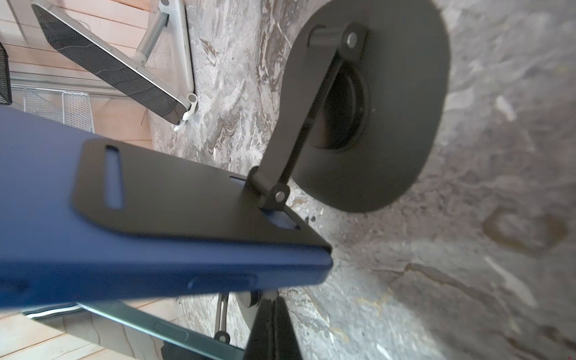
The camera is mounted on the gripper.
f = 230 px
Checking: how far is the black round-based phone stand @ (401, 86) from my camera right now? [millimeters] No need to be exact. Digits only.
81
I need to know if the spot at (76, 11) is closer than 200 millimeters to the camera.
no
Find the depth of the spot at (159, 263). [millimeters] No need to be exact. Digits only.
41
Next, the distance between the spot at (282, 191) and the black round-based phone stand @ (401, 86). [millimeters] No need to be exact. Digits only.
55
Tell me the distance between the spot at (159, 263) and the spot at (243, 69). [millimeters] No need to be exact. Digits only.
156
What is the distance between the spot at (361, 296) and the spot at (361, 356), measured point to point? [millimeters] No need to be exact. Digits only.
27
